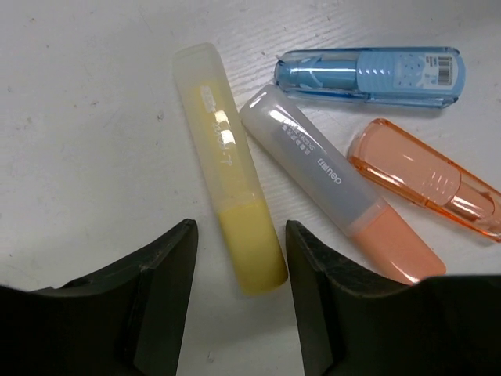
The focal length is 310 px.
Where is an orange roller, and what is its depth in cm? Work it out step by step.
Pixel: (427, 180)
Opposite edges: (418, 204), (446, 157)
Size in the image = √((446 − 418)² + (204 − 157)²) = 55 px
Actual size ≈ 2.5 cm
Distance = focal length × actual size ÷ size in the image = 310 × 2.5 ÷ 55 = 14.1 cm
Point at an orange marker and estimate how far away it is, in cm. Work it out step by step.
Pixel: (329, 188)
Opposite edges: (322, 209), (360, 174)
Size in the image = √((360 − 322)² + (209 − 174)²) = 52 px
Actual size ≈ 2.4 cm
Distance = focal length × actual size ÷ size in the image = 310 × 2.4 ÷ 52 = 14.3 cm
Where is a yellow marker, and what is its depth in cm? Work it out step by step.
Pixel: (227, 164)
Opposite edges: (190, 47), (267, 291)
Size in the image = √((267 − 190)² + (291 − 47)²) = 256 px
Actual size ≈ 12.4 cm
Distance = focal length × actual size ÷ size in the image = 310 × 12.4 ÷ 256 = 15.0 cm
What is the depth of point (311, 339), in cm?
8.4
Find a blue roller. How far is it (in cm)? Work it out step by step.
Pixel: (368, 74)
Opposite edges: (273, 77), (465, 77)
Size in the image = 465 − 273 = 192 px
Actual size ≈ 8.6 cm
Distance = focal length × actual size ÷ size in the image = 310 × 8.6 ÷ 192 = 13.9 cm
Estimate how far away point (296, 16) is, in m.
0.150
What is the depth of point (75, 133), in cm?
15.4
